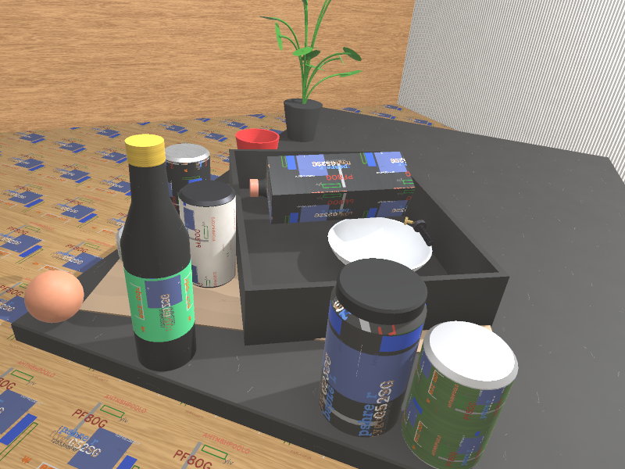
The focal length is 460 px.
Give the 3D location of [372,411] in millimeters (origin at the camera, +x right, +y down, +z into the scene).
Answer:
(51, 151, 394)

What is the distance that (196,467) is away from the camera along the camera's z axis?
1.11m

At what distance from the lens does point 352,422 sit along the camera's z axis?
0.40m

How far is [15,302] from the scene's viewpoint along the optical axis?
1560mm

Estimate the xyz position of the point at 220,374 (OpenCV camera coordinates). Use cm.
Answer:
(-9.3, 14.1, 46.8)

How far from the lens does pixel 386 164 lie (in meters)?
0.68

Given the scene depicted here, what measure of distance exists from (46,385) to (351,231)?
1.07 m

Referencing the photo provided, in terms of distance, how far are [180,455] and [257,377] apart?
32.39 inches

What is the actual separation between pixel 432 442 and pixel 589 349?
0.28 m

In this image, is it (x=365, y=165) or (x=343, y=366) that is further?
(x=365, y=165)

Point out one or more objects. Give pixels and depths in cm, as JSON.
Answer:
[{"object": "jar", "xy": [370, 345], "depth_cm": 35.6}, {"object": "ball", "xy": [54, 296], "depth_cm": 47.8}, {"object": "bowl", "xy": [379, 241], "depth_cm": 69.6}, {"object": "can", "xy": [457, 394], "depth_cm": 34.8}]

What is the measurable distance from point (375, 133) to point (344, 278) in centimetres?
87.5

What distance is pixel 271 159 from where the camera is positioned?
2.161ft

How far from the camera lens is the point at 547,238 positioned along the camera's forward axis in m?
0.77

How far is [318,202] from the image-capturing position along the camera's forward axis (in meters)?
0.65

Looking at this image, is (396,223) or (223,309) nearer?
(223,309)

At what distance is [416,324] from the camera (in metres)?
0.36

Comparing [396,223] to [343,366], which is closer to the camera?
[343,366]
